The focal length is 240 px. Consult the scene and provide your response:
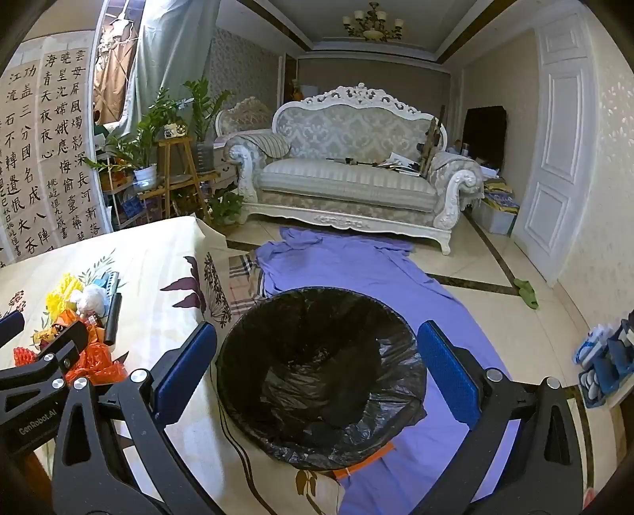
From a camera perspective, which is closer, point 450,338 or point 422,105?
point 450,338

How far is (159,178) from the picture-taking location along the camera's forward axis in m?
1.203

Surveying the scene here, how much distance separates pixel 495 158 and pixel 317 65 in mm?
4363

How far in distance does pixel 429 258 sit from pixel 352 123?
1.350 meters

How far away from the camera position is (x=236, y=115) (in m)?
2.933

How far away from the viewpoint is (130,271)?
0.299 metres

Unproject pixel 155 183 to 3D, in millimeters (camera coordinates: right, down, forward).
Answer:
(-968, -432, 1181)

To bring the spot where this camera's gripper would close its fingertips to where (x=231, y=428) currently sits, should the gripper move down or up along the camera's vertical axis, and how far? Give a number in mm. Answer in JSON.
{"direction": "down", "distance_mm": 134}

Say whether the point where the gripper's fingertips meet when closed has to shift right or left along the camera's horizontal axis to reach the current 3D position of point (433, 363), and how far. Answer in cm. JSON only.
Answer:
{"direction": "right", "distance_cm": 4.9}

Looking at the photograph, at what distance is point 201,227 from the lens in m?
0.473

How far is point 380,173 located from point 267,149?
88.3cm

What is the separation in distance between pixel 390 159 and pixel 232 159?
1.254 meters

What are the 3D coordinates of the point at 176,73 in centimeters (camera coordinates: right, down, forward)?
(-100.3, -128.5, 114.4)

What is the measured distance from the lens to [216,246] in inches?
20.38

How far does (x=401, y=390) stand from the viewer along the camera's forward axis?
0.828 ft

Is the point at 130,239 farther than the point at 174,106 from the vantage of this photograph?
No

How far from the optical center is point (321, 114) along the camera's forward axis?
201.3 cm

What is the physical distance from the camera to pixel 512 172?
2052mm

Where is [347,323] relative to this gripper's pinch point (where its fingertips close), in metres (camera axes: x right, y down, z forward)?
(0.049, 0.081, 0.280)

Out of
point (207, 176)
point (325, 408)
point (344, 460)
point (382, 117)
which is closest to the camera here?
point (344, 460)

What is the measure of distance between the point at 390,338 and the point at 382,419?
5.43 inches

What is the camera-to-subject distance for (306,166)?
1.642m

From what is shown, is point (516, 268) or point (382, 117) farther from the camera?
point (382, 117)

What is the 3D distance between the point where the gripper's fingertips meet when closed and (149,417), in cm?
9.8

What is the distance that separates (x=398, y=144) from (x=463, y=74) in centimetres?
354.4

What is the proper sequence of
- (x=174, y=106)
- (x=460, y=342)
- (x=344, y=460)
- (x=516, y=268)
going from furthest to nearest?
(x=516, y=268) > (x=174, y=106) > (x=460, y=342) > (x=344, y=460)

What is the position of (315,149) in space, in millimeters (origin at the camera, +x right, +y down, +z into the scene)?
(-26, -960, 2081)
